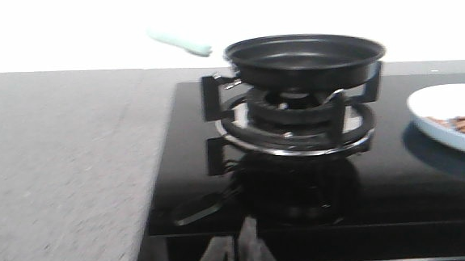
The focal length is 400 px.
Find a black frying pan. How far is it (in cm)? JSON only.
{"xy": [342, 68], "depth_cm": 34.8}
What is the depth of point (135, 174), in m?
0.375
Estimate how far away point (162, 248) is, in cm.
27.5
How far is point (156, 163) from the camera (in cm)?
39.2
